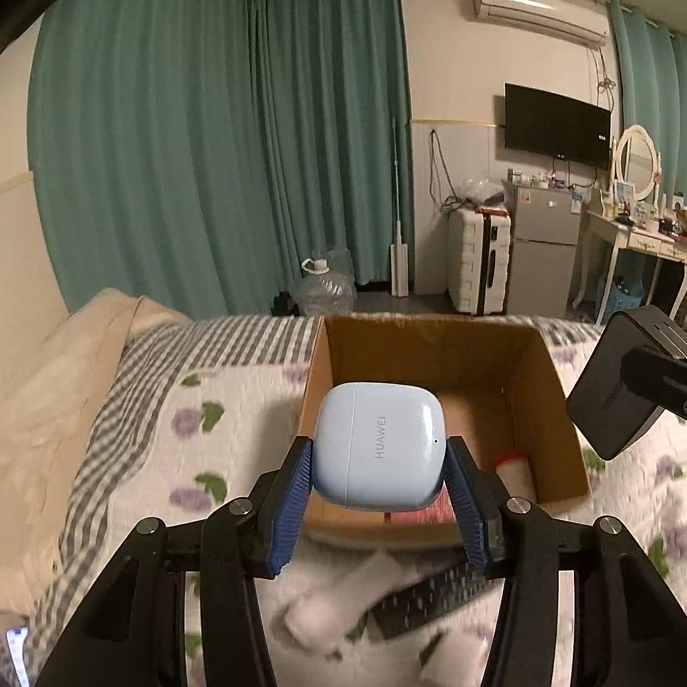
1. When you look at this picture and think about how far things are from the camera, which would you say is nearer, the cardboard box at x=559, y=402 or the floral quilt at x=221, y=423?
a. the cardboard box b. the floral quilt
a. the cardboard box
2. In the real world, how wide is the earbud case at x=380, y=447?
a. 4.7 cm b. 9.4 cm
a. 4.7 cm
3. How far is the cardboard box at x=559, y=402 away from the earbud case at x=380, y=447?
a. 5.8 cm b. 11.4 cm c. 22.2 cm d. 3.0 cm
c. 22.2 cm
